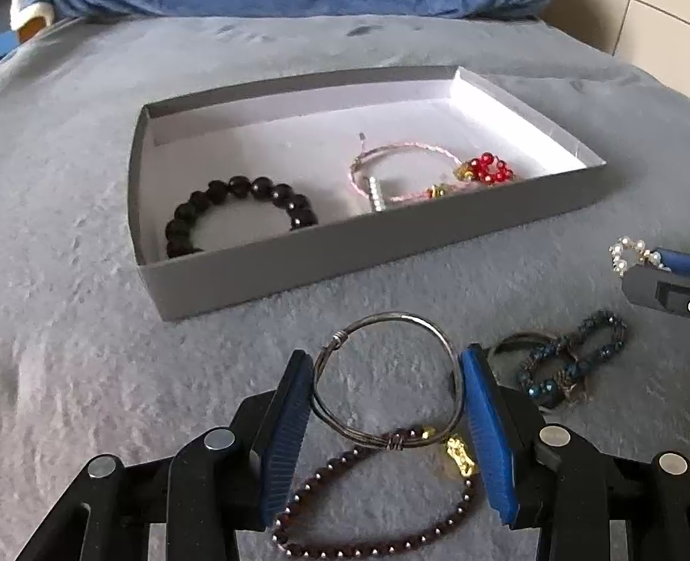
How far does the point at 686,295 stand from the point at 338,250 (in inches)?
6.24

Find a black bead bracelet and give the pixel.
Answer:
[254,186]

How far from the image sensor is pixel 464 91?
35.4cm

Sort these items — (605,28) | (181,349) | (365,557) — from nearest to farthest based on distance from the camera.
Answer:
1. (365,557)
2. (181,349)
3. (605,28)

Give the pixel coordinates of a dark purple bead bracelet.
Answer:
[381, 549]

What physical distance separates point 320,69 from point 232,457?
1.488 ft

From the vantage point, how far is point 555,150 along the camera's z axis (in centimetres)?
27.8

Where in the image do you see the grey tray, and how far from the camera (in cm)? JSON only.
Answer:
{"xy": [361, 244], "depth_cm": 19.1}

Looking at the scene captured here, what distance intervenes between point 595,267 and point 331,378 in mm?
170

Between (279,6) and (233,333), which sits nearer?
(233,333)

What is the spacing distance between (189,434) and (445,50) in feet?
1.996

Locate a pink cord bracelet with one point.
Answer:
(408,146)

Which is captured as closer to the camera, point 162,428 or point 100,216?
point 162,428

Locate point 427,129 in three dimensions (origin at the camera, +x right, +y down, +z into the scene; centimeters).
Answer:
(6.7, -12.4, 31.9)

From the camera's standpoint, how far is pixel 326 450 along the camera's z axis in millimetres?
143

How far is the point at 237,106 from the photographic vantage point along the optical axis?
0.299 metres

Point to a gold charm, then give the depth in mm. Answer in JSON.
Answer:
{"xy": [459, 454], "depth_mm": 138}

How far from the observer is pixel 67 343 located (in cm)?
16.5

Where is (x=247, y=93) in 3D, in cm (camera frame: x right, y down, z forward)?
(-8.0, -14.6, 29.7)

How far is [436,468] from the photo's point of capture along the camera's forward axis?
0.450 ft

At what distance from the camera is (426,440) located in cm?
12.7

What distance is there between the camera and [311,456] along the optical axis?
141 millimetres

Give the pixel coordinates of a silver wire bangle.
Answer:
[389, 316]
